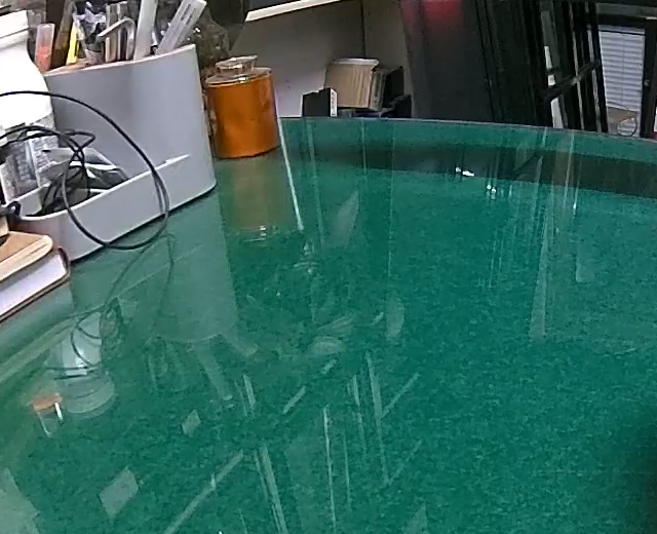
point (371, 86) depth from viewpoint ... 193.2cm
viewer distance to point (351, 172) ... 44.8cm
estimated 3D distance, point (567, 335) to point (351, 172) ... 22.3cm
depth reading for point (404, 31) ... 190.4cm
camera range to point (107, 315) ... 32.1cm
point (439, 524)-to-point (567, 335) depth gap ... 7.2cm
